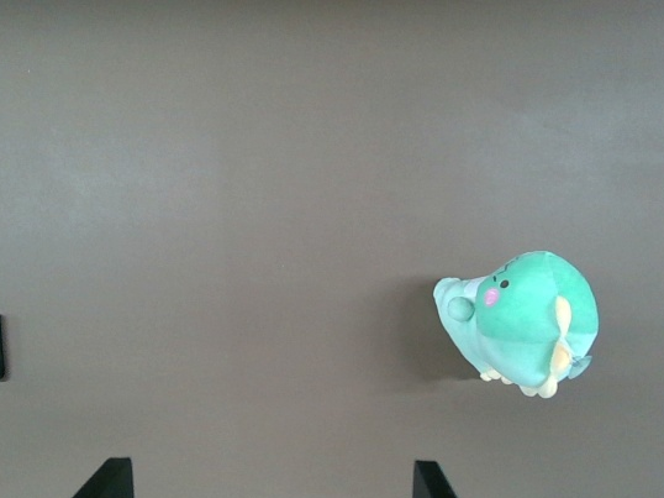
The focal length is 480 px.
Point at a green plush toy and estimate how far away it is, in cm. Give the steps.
Position in the image: (523, 321)
Edge pixels: (504, 266), (544, 397)
Apparent size = √((544 − 504)² + (397 − 266)²) = 137 px
Actual size ≈ 12.5 cm
Depth = focal length × actual size ÷ apparent size = 480 × 12.5 ÷ 137 = 43.8 cm
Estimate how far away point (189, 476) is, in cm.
61.4
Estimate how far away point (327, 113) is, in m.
0.56
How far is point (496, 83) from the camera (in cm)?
55.1
